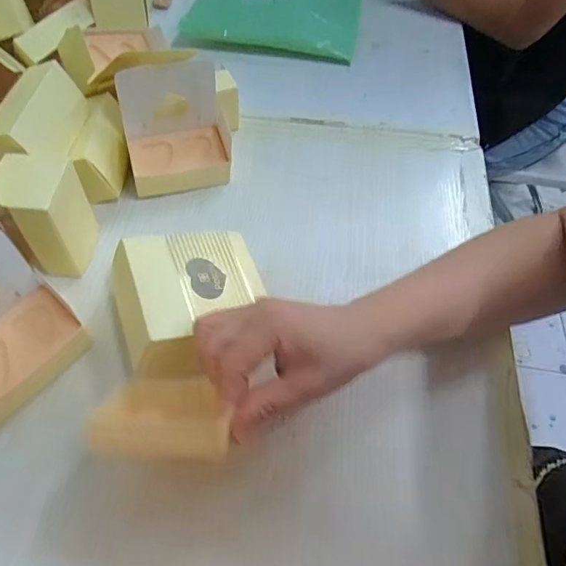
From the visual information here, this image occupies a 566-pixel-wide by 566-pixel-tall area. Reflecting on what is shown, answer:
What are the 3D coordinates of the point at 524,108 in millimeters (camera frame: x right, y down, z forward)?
(385, -285, 812)

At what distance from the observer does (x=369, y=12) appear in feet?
2.191

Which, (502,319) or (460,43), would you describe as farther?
(460,43)

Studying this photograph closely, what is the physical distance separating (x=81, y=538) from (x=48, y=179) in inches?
12.27

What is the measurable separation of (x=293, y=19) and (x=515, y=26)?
304 mm

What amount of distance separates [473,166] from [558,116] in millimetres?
425

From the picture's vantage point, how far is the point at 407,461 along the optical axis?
0.366 metres

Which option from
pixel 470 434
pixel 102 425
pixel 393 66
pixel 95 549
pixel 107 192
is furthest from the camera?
pixel 393 66

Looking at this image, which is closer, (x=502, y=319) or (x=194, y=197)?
(x=502, y=319)

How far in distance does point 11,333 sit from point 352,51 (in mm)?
523

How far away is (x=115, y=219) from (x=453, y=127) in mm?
382

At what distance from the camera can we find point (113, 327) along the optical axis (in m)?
0.394

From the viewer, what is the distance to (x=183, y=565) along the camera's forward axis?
324 mm

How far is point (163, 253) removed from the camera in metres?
0.375

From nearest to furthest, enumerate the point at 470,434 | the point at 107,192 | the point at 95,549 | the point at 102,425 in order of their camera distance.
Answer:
the point at 102,425 → the point at 95,549 → the point at 470,434 → the point at 107,192

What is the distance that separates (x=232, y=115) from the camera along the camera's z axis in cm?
49.1

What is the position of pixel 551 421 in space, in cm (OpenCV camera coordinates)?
(57.6, 29.6, 116.1)

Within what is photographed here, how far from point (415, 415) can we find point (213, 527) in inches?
6.43

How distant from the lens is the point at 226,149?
502 millimetres

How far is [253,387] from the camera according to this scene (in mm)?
285

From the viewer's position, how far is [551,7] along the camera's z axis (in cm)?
64.6

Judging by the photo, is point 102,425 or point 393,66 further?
point 393,66

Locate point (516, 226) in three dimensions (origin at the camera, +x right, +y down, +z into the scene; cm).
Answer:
(17.9, -4.6, 39.7)
